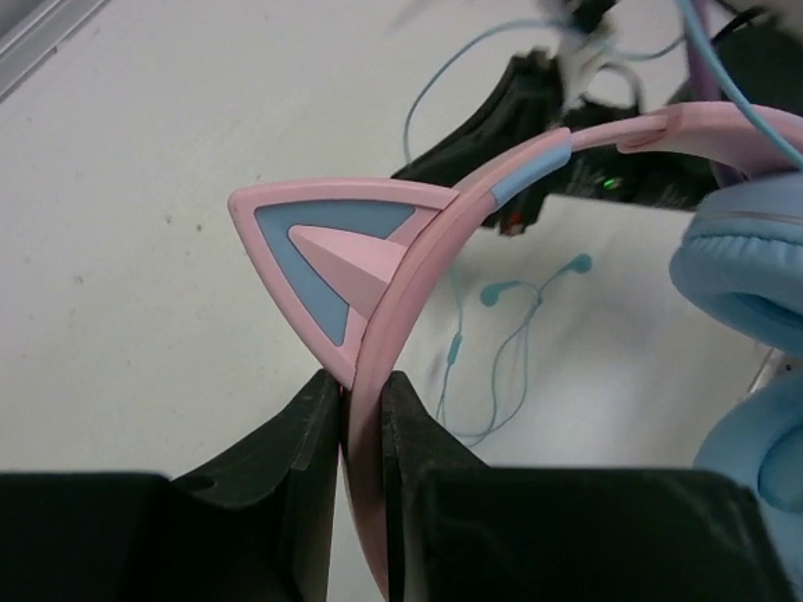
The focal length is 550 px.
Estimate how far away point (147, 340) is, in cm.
45.1
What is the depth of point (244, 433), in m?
0.446
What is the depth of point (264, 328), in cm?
46.5
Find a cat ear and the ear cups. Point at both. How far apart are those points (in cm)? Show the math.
Cat ear: pixel (333, 261), depth ≈ 13.2 cm
Ear cups: pixel (752, 279), depth ≈ 15.6 cm
Offset across the image ≈ 11.9 cm
Depth offset = 15.6 − 13.2 = 2.4 cm
Total distance = √(offset across the image² + depth offset²) = √(11.9² + 2.4²) = 12.1 cm
